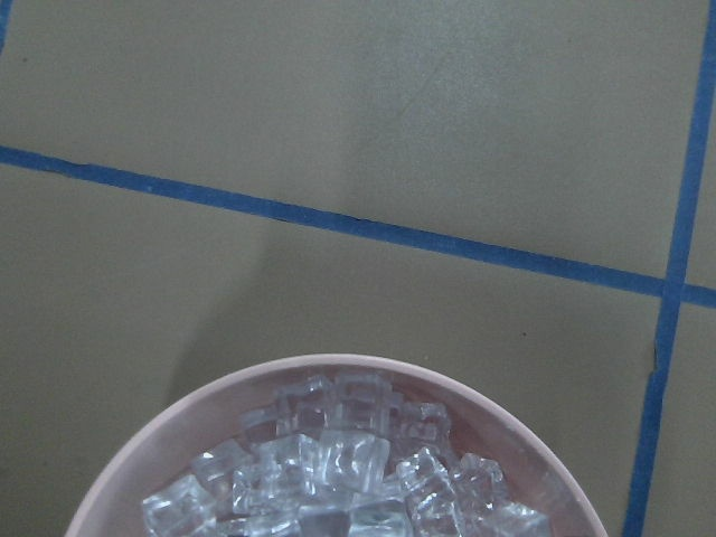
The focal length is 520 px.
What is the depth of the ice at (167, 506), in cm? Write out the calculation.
Real size ≈ 2.9 cm
Opposite edges: (142, 506), (214, 506)
Size in the image = 214 - 142 = 72 px
Depth = focal length × real size / size in the image = 520 × 2.9 / 72 = 20.9 cm
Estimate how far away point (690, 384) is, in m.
0.270
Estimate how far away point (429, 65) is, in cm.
29.3
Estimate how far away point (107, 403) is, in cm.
28.3
